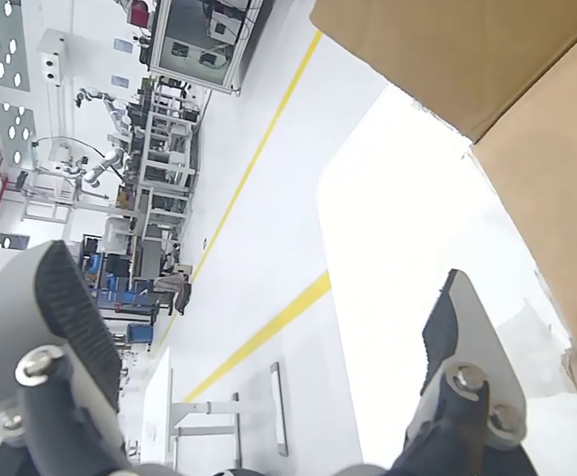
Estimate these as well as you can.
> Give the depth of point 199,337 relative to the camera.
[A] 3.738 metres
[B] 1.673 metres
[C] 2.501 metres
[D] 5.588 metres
[A] 3.738 metres
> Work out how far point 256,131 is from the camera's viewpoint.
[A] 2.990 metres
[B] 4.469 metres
[A] 2.990 metres
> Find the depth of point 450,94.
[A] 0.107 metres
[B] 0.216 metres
[B] 0.216 metres
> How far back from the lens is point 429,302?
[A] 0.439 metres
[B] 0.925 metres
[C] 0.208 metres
[A] 0.439 metres
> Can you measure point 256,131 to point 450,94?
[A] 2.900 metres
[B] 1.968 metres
[A] 2.900 metres
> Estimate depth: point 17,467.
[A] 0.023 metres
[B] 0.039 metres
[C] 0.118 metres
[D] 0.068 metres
[D] 0.068 metres
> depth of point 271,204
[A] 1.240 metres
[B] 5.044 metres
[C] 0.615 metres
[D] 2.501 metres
[D] 2.501 metres
